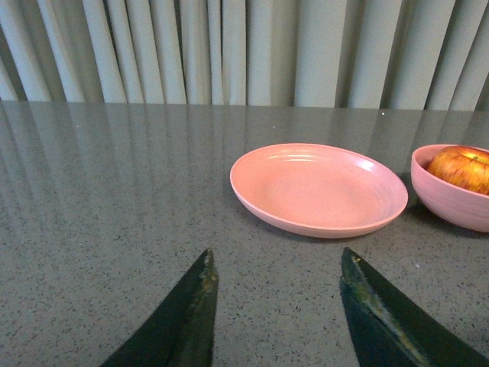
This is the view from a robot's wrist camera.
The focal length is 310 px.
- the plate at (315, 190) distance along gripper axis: 23 centimeters
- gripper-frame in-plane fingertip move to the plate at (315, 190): 7 centimeters to the right; 11 centimeters down
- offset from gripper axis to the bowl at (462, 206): 19 centimeters to the right; 8 centimeters down
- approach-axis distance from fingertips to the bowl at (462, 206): 15 centimeters
